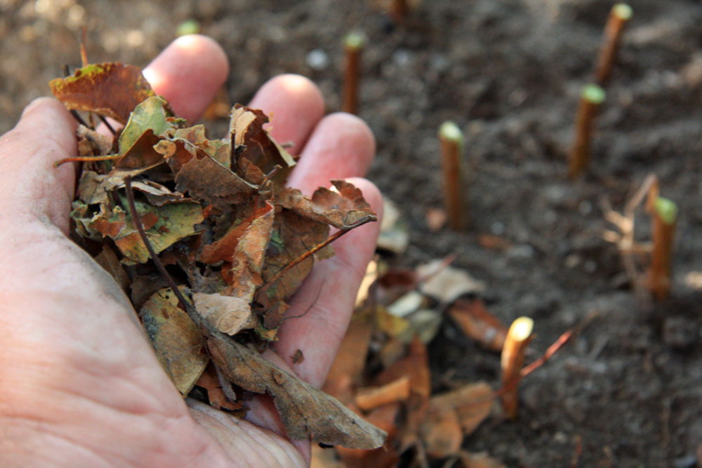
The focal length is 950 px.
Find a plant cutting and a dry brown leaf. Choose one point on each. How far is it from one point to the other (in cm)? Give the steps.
Plant cutting: at (453, 174), depth ≈ 42.0 cm
Dry brown leaf: at (294, 398), depth ≈ 29.7 cm
Offset across the image ≈ 10.0 cm
Depth offset = 42.0 − 29.7 = 12.3 cm
Straight-line distance = √(offset across the image² + depth offset²) = √(10.0² + 12.3²) = 15.9 cm
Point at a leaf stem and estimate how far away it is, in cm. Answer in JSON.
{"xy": [155, 257], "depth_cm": 29.2}
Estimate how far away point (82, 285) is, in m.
0.271
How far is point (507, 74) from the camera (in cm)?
50.9
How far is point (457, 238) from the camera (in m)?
0.444
